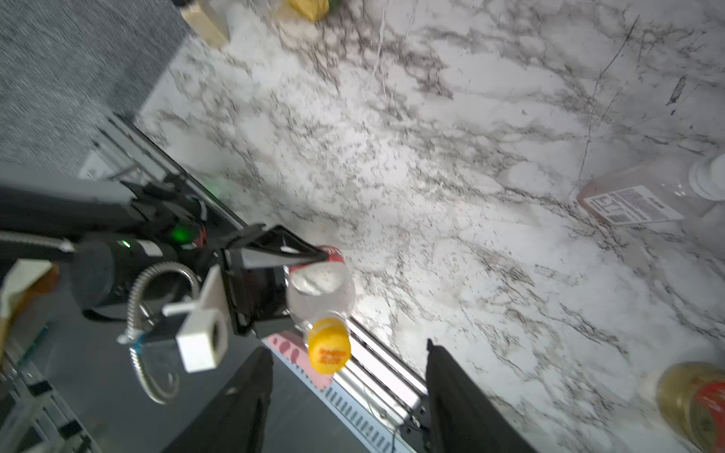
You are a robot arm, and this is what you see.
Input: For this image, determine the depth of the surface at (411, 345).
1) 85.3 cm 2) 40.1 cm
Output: 2)
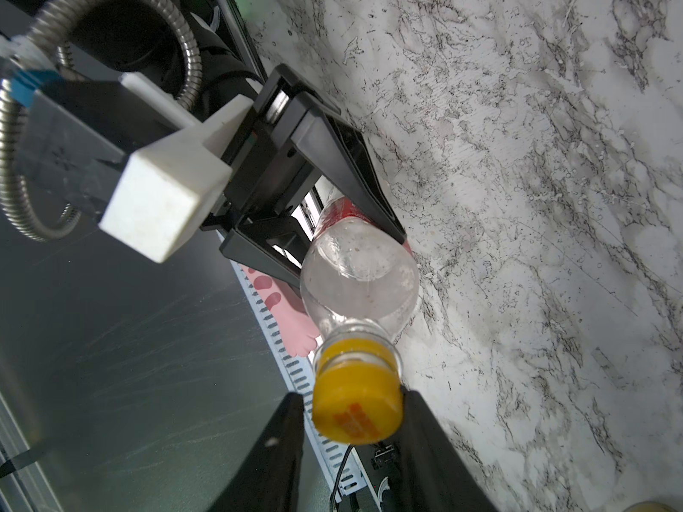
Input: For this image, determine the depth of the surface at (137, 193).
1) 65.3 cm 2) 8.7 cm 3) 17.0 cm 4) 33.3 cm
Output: 2)
